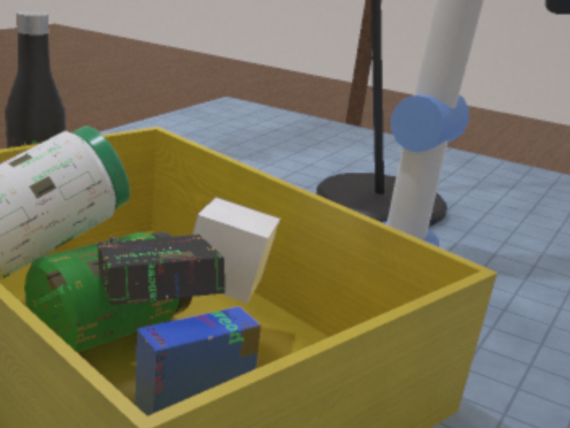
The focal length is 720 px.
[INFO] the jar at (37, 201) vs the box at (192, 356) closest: the box
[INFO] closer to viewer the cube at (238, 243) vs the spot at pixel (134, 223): the cube at (238, 243)
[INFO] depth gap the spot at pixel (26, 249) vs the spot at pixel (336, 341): 0.13 m
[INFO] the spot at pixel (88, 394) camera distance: 0.35 m
